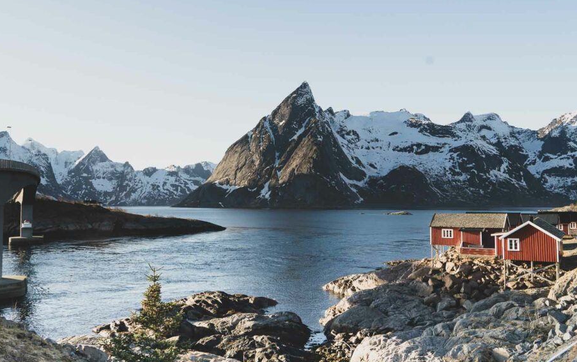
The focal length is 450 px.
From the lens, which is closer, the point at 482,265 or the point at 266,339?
the point at 266,339

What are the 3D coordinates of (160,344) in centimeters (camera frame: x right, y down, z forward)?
(-394, 502, 1360)

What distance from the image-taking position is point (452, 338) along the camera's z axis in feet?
85.5

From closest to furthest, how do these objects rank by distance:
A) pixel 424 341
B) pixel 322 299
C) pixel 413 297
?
pixel 424 341 → pixel 413 297 → pixel 322 299

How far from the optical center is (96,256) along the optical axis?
249ft

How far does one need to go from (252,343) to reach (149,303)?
57.7 ft

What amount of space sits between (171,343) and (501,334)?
18992 mm

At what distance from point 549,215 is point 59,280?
66.0 m

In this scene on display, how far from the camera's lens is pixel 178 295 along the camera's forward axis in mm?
49340

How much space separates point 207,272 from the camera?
64550mm

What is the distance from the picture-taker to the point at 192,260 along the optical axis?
7690 centimetres

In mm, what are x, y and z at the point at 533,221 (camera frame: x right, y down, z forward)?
(23496, 3964, 44975)

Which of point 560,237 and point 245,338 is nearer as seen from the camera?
point 245,338

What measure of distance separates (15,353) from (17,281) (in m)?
32.1

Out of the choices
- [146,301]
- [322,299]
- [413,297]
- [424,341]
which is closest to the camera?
[146,301]

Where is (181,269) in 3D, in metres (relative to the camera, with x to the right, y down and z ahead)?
(-15.98, 13.30, 66.67)

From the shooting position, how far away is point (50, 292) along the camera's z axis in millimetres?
47009

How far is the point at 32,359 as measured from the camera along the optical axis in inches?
674

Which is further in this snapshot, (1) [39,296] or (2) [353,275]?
(2) [353,275]

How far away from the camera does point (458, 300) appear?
40511mm

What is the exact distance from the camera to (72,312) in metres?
39.4

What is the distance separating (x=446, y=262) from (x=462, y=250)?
11.6ft

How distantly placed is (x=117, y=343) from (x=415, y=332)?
893 inches
